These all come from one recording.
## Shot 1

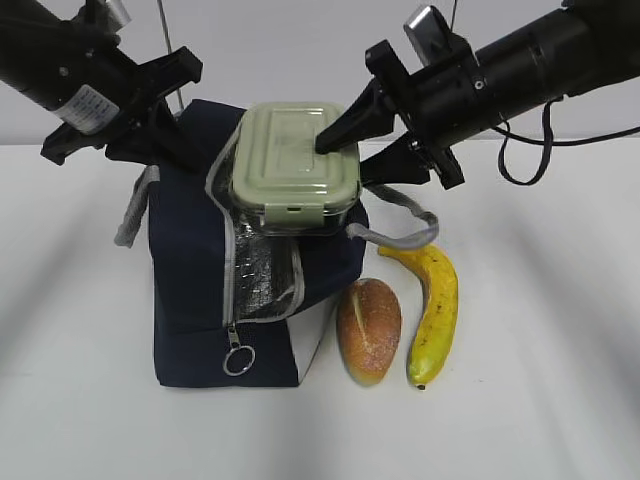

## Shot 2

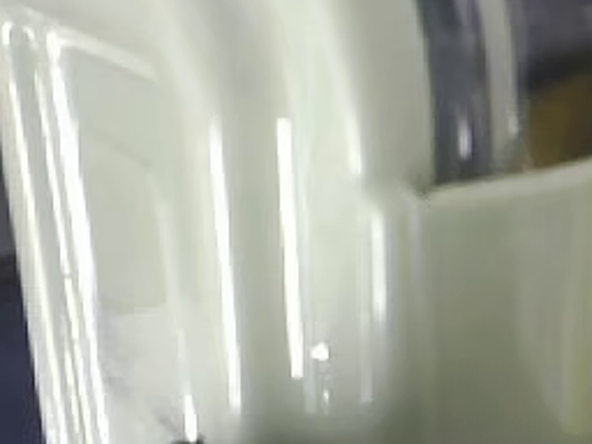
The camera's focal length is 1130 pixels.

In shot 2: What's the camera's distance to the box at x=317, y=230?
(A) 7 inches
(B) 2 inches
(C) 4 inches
(C)
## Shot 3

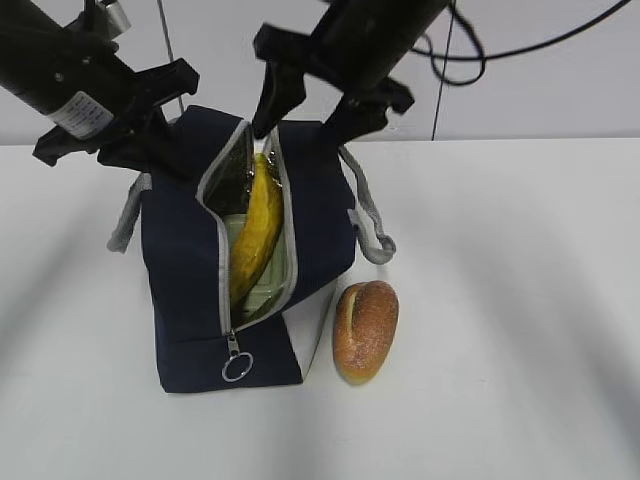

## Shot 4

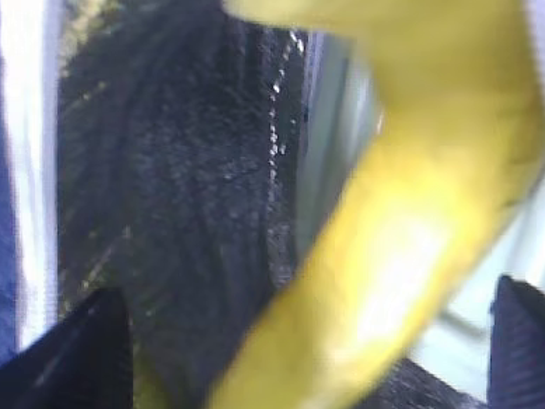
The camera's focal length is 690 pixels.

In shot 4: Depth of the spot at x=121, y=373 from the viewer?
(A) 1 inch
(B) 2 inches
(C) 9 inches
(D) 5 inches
(D)
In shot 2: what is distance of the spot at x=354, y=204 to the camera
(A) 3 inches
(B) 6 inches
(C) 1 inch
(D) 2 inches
(A)
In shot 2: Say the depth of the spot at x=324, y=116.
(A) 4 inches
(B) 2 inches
(A)
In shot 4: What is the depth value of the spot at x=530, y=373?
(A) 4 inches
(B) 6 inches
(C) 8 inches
(A)
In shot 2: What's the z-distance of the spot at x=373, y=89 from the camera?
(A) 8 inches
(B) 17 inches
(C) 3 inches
(C)
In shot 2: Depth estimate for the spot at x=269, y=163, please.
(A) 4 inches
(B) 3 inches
(A)
